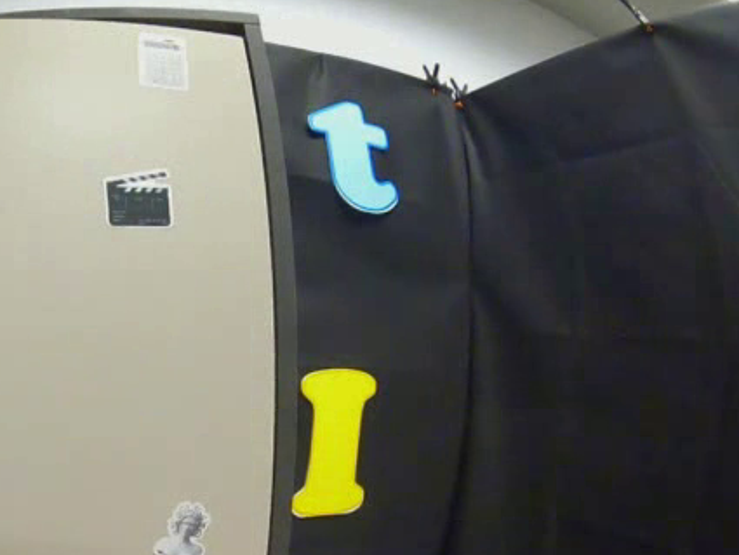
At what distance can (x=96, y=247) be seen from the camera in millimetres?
324

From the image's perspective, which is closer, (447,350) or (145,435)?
(145,435)

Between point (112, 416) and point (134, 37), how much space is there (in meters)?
0.315

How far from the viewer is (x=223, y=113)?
1.304ft

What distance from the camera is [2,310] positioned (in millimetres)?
281

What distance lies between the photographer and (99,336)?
1.035 ft

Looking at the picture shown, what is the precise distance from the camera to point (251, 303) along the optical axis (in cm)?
37.9

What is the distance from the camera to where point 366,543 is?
101.6 centimetres

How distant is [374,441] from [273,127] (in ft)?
2.629

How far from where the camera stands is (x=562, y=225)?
1129 millimetres

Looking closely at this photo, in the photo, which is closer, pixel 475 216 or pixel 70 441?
pixel 70 441

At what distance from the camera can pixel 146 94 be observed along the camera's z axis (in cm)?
36.6

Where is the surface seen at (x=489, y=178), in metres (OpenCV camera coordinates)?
(0.285, -0.253, 1.255)

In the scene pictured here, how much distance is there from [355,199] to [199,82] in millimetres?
740

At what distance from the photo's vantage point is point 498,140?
1255 mm

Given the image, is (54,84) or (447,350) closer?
(54,84)

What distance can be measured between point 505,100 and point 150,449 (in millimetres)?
1208

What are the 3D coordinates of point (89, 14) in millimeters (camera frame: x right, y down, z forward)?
(-178, -243, 363)

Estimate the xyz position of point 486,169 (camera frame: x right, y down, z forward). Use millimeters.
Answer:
(281, -276, 1261)

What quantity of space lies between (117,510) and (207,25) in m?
0.421

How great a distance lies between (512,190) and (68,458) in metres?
1.105
